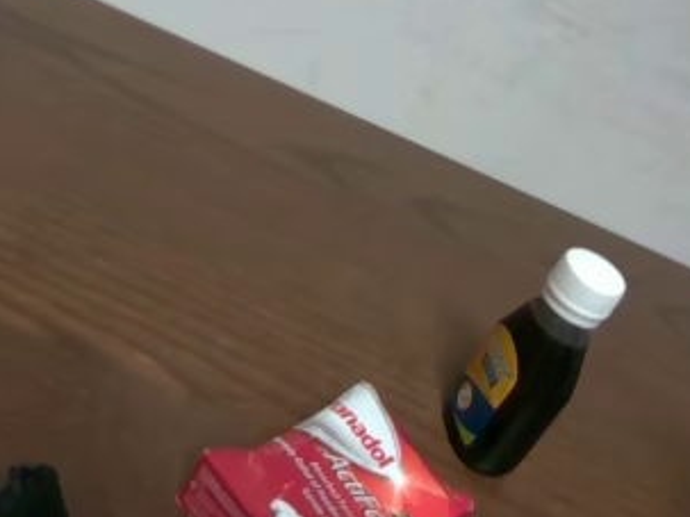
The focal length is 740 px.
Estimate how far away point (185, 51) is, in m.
0.578
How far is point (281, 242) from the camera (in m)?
0.430
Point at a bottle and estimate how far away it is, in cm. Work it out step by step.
Pixel: (518, 383)
Edge pixels: (495, 332), (572, 389)
Size in the image = sqrt((572 - 495)^2 + (389 - 332)^2) = 96 px
Physical size ≈ 4.1 cm
Depth = focal length * physical size / size in the image = 740 * 4.1 / 96 = 31.6 cm
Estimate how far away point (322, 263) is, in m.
0.431
